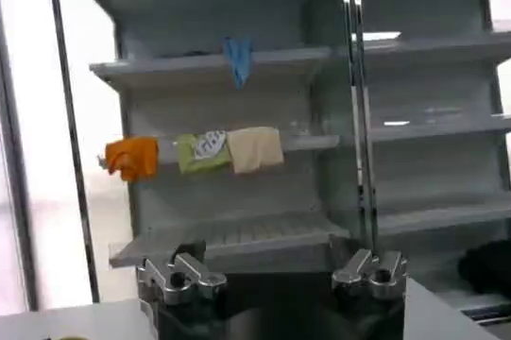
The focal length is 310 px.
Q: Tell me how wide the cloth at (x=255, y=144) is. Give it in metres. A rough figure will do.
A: About 0.19 m across.
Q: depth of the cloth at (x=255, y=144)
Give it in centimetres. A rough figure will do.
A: Approximately 116 cm.
